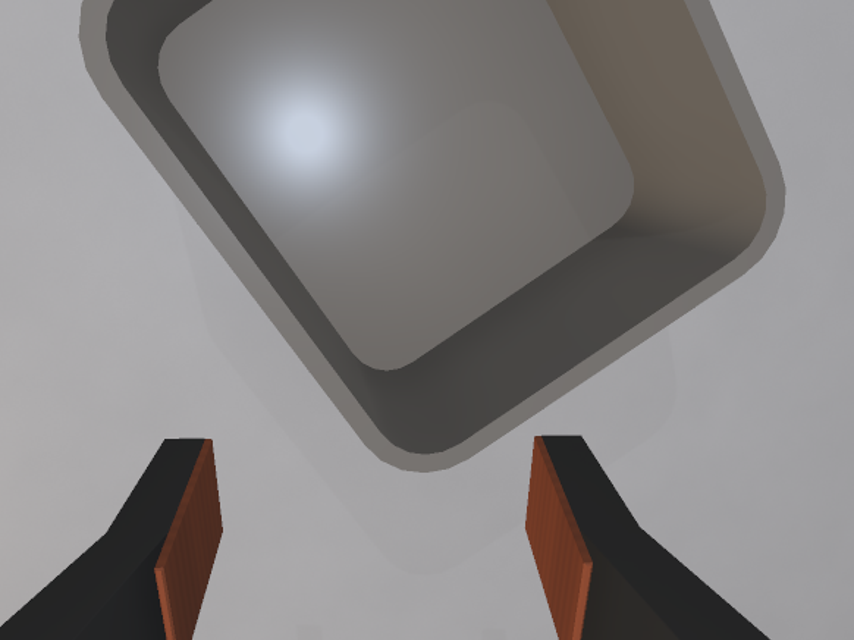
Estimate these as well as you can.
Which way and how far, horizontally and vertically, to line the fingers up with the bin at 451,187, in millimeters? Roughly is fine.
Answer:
27mm to the right, 30mm up
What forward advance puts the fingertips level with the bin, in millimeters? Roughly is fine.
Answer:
around 130mm
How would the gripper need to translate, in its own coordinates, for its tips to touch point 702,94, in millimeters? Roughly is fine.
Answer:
86mm to the right, 65mm up, 79mm forward
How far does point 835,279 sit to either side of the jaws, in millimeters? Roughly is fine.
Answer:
181mm to the right
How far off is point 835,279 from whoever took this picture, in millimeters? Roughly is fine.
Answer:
around 280mm
